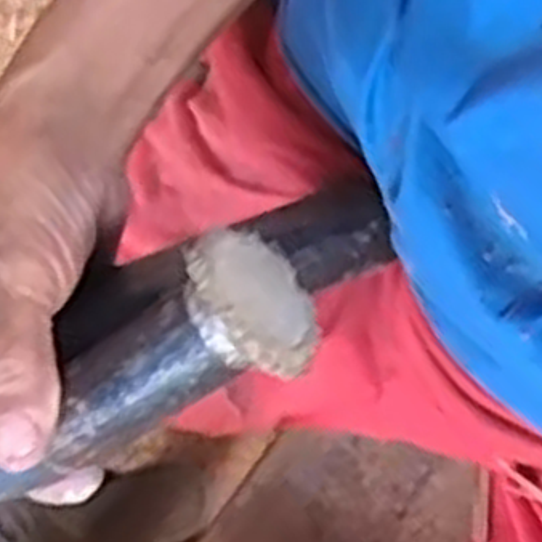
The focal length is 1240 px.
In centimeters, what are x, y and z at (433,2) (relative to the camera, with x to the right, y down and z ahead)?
(5.8, -9.6, 43.9)

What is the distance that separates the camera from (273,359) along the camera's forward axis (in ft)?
1.234

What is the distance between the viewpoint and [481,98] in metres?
0.411

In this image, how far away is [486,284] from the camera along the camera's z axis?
474 mm

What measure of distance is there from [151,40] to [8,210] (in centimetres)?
8.8

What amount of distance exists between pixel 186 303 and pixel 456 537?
31.9 cm

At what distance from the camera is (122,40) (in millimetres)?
450

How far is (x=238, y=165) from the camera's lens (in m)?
0.602

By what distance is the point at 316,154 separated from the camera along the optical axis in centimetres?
56.4

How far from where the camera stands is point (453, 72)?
43.0cm

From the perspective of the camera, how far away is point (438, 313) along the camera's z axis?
52.2 centimetres

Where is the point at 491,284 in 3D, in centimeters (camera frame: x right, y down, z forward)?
(8.5, 0.5, 47.4)

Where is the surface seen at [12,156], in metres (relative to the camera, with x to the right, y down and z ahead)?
(-0.085, -0.038, 0.420)

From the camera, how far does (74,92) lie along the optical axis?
17.52 inches

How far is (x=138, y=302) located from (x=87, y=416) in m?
0.069
